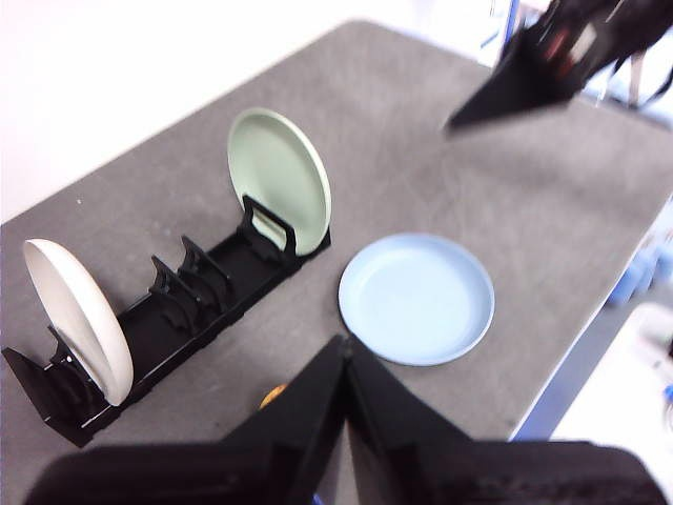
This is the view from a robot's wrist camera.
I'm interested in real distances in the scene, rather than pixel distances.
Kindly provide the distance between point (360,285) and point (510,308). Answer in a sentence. It's about 198 millimetres.
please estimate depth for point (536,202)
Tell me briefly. Depth: 736 millimetres.
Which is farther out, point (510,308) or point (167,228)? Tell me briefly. Point (167,228).
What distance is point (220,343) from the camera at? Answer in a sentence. That's 613 millimetres.
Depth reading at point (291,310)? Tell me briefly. Maybe 638 millimetres.
